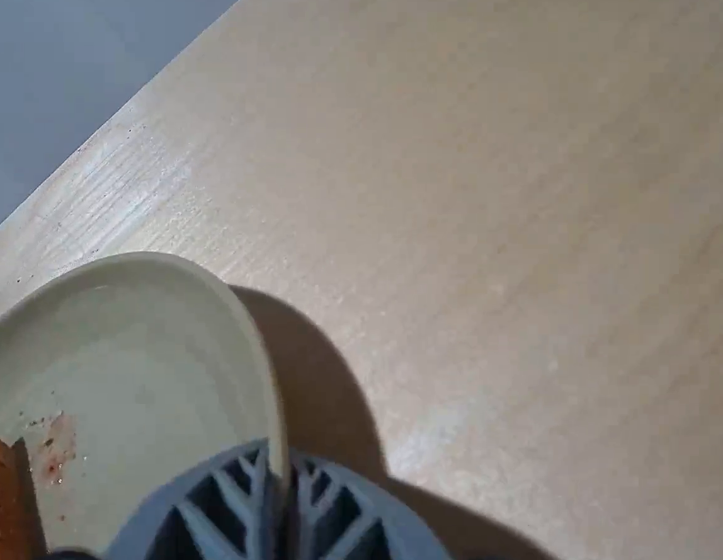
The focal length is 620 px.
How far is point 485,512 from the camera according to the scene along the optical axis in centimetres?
10.6

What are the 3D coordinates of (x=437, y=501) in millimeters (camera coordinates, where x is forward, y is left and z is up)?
(112, -14, -40)

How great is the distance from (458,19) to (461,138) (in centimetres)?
6.3

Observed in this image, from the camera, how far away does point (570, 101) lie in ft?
0.513

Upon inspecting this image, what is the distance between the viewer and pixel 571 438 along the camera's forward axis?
0.351 ft

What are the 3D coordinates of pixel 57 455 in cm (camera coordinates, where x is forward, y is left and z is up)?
(15.7, 8.3, -4.9)

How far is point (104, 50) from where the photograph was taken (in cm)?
146.8

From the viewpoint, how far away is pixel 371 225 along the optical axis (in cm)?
16.8

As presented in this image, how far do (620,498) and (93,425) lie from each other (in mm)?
127

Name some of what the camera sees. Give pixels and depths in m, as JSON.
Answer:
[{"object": "plate", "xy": [125, 358], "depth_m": 0.164}]

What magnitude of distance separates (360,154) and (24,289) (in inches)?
7.28

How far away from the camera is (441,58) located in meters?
0.198

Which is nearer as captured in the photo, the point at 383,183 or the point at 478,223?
the point at 478,223

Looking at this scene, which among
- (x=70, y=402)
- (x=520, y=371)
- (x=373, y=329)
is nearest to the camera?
(x=520, y=371)

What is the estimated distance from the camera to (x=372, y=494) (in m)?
0.091

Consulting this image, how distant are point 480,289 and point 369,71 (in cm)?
11.4

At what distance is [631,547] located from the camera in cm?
9.2

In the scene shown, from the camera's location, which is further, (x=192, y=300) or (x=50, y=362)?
(x=50, y=362)
